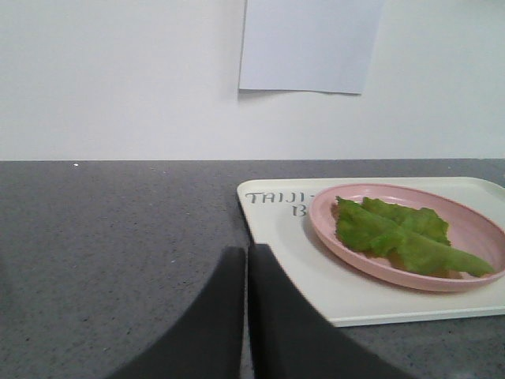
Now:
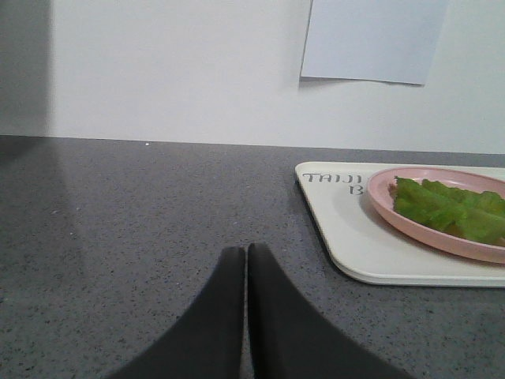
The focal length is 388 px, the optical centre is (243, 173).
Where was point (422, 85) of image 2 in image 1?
[359, 94]
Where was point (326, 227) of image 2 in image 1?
hidden
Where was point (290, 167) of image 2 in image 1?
[232, 186]
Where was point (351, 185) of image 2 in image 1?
[294, 205]
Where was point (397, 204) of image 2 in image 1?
[339, 227]
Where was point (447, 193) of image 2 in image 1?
[386, 212]
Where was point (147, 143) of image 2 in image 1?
[75, 163]
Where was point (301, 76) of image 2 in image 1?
[239, 89]
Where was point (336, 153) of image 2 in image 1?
[279, 166]
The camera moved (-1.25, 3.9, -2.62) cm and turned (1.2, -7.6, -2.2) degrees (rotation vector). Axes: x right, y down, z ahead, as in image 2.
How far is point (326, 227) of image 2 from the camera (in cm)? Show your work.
Match in image 1: hidden, so can't triangulate
Depth by eye ≈ 39.4 cm
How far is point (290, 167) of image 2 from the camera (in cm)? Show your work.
Match in image 1: (232, 186)
Lens distortion: small
Without the rotation = (232, 186) rotated by (-1.2, 7.6, 2.2) degrees = (283, 195)
Disparity in y = 195 - 167 = 28 px
Pixels from centre = 195 - 173 = 22 px
Depth = (focal length × move down - pixels from centre × move ahead) / disparity = (388 × 3.9 - 22 × (-2.62)) / 28 = (1513.2 - (-57.64)) / 28 = 1570.84 / 28 = 56.1 cm
